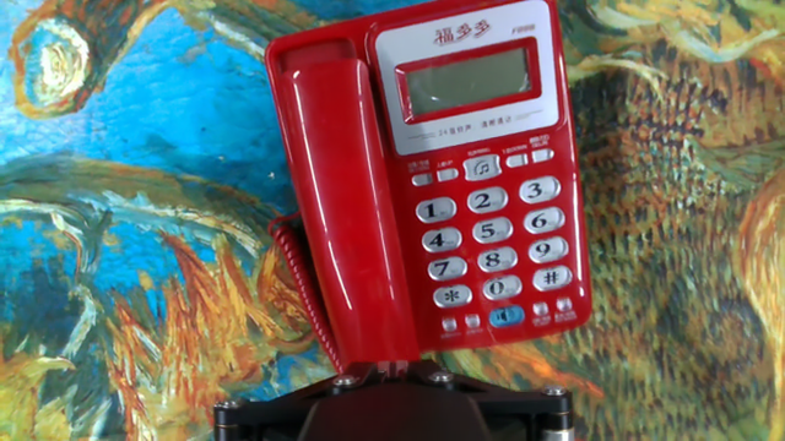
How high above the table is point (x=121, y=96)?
Relative to the table, the height of point (x=121, y=96) is 0.0 cm.
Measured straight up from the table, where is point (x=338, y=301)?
Point (x=338, y=301) is 5.5 cm above the table.
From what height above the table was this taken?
The lens's height over the table is 36.4 cm.
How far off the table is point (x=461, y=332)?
Relative to the table, the height of point (x=461, y=332) is 2.2 cm.
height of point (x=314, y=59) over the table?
Point (x=314, y=59) is 5.3 cm above the table.
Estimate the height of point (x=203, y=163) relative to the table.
Point (x=203, y=163) is 0.0 cm above the table.
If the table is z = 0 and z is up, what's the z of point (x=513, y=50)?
Measured up from the table, point (x=513, y=50) is at 5.9 cm.
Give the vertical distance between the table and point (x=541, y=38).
Relative to the table, the height of point (x=541, y=38) is 6.0 cm.
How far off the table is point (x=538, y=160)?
Relative to the table, the height of point (x=538, y=160) is 4.6 cm.
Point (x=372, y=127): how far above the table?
Relative to the table, the height of point (x=372, y=127) is 6.4 cm.
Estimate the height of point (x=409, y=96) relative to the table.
Relative to the table, the height of point (x=409, y=96) is 5.6 cm.
